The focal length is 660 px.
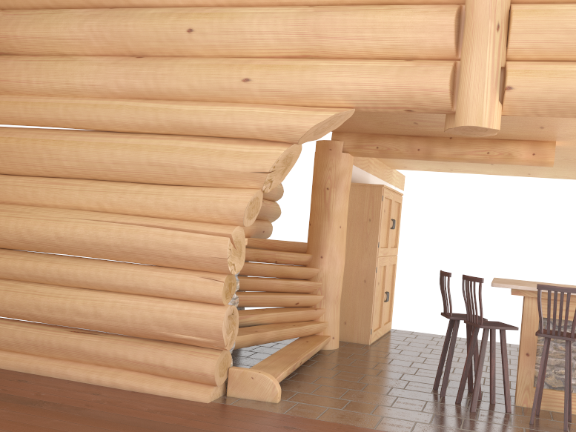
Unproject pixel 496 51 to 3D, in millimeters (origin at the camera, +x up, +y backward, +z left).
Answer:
(1334, -5277, -1688)

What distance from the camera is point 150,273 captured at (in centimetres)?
628

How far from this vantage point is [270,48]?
6042 mm

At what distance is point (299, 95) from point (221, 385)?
9.18 feet

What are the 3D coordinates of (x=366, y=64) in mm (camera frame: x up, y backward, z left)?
(1312, -5706, -683)

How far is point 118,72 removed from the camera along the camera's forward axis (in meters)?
6.46

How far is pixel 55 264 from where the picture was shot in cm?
662

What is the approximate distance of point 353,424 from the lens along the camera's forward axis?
18.5 feet

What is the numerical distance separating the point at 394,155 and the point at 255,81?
3489mm

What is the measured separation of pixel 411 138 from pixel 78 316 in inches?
191

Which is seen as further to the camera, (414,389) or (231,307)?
(414,389)

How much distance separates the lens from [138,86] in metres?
6.40

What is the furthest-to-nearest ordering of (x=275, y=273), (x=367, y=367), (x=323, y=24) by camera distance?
(x=275, y=273)
(x=367, y=367)
(x=323, y=24)

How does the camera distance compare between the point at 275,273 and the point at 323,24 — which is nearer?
the point at 323,24

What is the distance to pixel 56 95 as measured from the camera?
6810mm

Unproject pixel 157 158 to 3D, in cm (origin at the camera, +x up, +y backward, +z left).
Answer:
(55, -634, 124)

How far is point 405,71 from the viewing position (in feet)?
18.2

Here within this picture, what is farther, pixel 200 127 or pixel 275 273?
pixel 275 273

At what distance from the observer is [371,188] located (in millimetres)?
9833

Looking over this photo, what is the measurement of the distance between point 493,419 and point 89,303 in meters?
4.03

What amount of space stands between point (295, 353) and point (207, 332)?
190 cm

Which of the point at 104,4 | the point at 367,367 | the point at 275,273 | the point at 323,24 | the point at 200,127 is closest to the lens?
the point at 323,24

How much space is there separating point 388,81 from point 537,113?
126cm
